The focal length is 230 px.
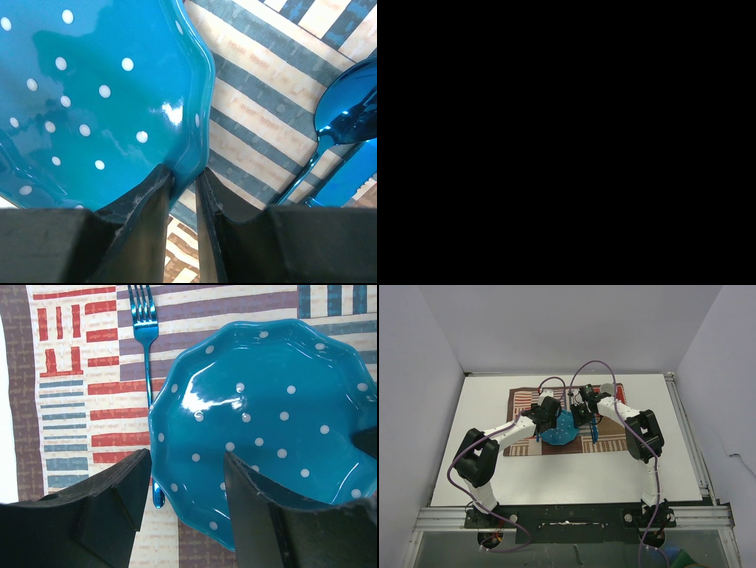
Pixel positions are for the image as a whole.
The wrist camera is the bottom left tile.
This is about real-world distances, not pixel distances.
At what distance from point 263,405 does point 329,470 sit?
80mm

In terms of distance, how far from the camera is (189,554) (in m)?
0.22

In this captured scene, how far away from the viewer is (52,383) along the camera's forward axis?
22.9 cm

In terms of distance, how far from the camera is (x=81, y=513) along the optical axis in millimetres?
66

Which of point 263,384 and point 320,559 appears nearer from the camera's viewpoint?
point 320,559

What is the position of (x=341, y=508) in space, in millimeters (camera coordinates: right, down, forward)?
(25, 13, 37)

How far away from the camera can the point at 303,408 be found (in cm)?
19.7

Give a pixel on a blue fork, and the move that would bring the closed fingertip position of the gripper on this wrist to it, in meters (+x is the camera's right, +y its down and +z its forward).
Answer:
(145, 349), offset (-0.038, -0.090, 0.066)

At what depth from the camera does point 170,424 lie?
20.7cm

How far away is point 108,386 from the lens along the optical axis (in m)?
0.22

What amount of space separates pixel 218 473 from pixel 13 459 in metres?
0.21

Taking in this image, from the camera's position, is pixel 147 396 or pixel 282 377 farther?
pixel 147 396

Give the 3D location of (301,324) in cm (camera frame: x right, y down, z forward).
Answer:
(8.7, -8.3, 18.1)

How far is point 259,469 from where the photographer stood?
0.20 m

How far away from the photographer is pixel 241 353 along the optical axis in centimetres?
19.8

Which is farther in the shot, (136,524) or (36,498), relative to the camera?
(36,498)

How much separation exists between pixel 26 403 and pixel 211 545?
23.4 centimetres
